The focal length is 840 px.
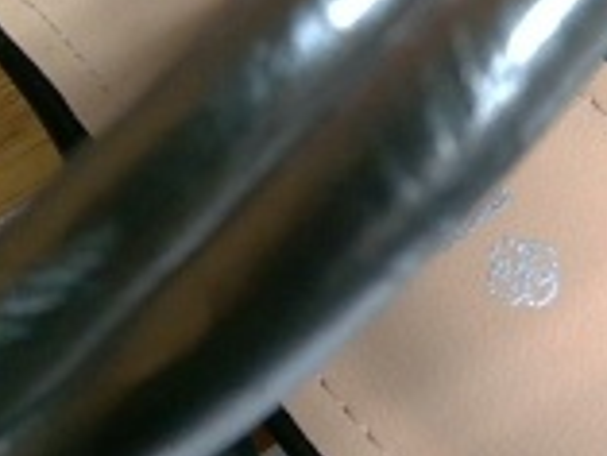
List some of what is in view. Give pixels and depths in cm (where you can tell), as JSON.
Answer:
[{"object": "silver strap", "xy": [241, 168]}, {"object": "small round silver stamp", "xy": [523, 272], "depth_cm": 7.5}, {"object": "insole", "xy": [570, 369], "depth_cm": 7.1}]

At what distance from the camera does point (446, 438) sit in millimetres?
70

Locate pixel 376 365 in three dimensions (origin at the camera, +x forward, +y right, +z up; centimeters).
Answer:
(7.3, 0.7, -1.2)

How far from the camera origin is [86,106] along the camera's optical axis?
8.8 centimetres

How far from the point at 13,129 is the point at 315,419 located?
0.303ft

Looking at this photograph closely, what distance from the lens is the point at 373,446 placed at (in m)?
0.071

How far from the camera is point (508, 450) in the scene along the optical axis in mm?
69

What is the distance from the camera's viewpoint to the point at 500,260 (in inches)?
2.98

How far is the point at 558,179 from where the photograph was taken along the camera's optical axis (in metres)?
0.078

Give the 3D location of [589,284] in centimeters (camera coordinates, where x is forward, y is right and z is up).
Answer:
(7.4, 2.6, -0.5)

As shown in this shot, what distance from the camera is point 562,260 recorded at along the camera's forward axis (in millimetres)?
75

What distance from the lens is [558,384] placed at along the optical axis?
0.071m
